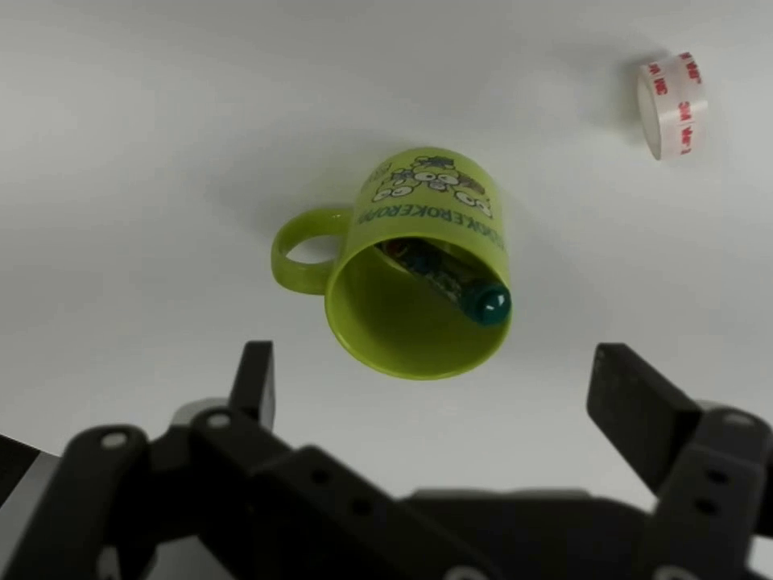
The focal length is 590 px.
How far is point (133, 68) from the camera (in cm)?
32.6
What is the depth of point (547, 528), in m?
0.089
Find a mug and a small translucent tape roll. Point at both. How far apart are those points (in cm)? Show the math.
Mug: at (427, 198), depth ≈ 27.0 cm
Small translucent tape roll: at (671, 95), depth ≈ 24.9 cm
Offset in the image plane ≈ 10.7 cm
Depth offset = 27.0 - 24.9 = 2.1 cm
Total distance = √(offset in the image plane² + depth offset²) = √(10.7² + 2.1²) = 10.9 cm
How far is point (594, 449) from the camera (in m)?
0.433
